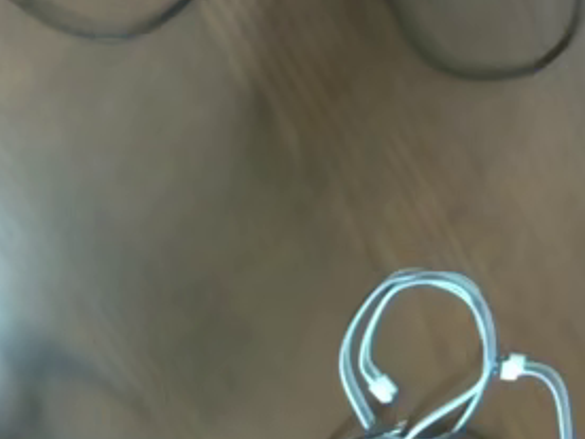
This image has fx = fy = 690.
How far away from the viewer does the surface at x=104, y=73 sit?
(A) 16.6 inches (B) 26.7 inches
A
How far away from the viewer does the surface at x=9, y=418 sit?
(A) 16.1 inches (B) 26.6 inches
A
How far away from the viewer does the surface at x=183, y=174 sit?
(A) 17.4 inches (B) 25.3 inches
A
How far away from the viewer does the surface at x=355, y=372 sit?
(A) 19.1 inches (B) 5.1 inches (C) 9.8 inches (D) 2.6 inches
A
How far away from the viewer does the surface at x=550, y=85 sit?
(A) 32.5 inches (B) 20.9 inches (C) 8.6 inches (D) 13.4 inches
B
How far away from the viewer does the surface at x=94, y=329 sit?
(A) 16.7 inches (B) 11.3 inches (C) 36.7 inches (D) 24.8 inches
A
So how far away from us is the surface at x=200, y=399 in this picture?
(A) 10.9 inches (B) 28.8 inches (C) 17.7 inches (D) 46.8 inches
C
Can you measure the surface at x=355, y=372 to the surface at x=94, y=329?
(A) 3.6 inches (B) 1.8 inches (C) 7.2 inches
C
